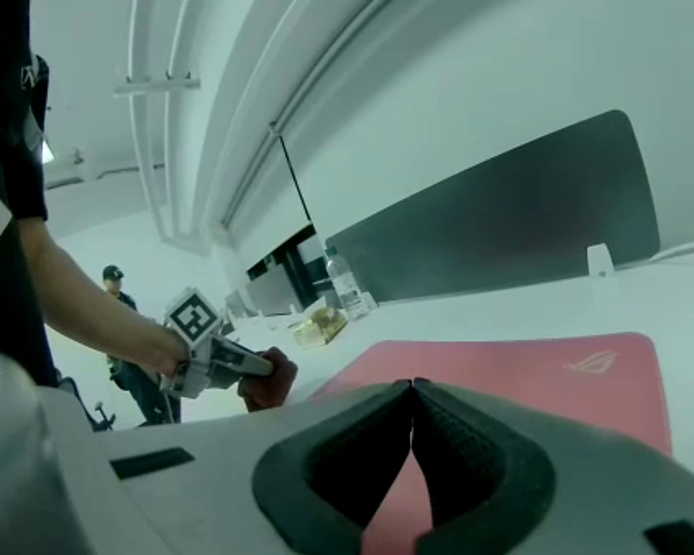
Q1. Please tell me the depth of the spot at pixel 333,339 as seen from the camera. (in mm)
A1. 652 millimetres

Q2. What's the distance to the spot at pixel 452,329 from the camera position? (in mm)
A2. 401 millimetres

Q3. Please report the distance between the lens and the spot at pixel 461,442. (in mm)
A3. 66 millimetres

Q4. Where along the depth axis is the spot at pixel 470,385, counting from the camera? (in mm)
A4. 252 millimetres

Q5. Give an estimate of the distance between the spot at pixel 486,252 and the spot at pixel 333,339. (in mm)
A5. 431 millimetres

